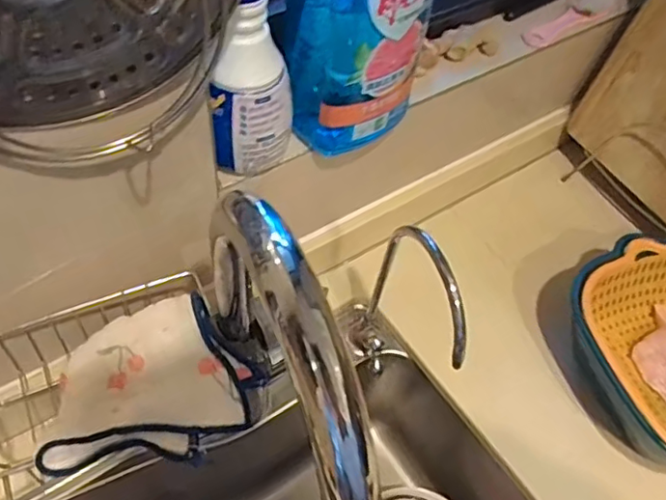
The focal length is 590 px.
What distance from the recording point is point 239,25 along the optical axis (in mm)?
406

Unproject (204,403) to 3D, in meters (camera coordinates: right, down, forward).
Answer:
(-0.091, 0.109, 0.417)

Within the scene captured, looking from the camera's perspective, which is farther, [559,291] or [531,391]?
[559,291]

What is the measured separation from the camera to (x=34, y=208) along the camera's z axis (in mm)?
406

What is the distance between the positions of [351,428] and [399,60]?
1.045ft

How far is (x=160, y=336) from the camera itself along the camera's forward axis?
459 millimetres

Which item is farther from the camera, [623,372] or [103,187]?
[623,372]

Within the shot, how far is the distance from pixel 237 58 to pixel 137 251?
0.182 metres

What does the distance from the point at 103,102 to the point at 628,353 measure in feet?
1.907

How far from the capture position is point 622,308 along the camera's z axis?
655mm

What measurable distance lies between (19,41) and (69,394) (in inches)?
10.12

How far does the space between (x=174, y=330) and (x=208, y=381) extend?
0.058 meters

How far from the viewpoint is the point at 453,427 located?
689mm

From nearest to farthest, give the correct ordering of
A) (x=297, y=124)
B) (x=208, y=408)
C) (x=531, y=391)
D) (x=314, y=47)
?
1. (x=208, y=408)
2. (x=314, y=47)
3. (x=297, y=124)
4. (x=531, y=391)

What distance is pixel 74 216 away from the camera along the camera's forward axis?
436 millimetres

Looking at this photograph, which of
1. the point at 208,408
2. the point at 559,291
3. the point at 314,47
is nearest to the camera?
the point at 208,408

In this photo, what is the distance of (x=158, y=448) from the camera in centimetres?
40.3

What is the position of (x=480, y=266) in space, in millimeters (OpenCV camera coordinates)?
(180, 21, 723)

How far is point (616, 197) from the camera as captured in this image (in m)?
0.770

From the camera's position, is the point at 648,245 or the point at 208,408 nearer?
the point at 208,408

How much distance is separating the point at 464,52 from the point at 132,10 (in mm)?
396

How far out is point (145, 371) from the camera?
1.441 ft

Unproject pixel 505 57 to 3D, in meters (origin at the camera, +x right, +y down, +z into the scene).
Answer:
(0.192, -0.214, 0.658)
